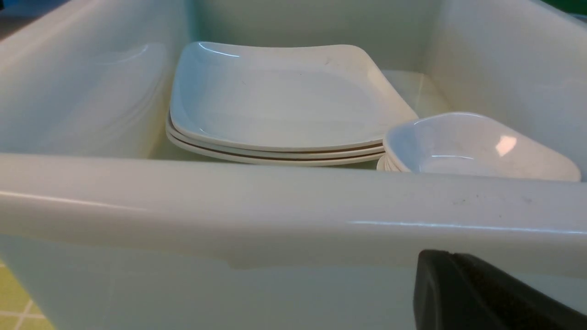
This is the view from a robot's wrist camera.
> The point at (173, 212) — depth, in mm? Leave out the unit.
123
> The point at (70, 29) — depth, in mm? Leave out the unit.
259
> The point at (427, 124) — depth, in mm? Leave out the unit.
360
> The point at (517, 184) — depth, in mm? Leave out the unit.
138
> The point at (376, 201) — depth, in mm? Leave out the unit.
129
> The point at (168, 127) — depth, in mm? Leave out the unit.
361
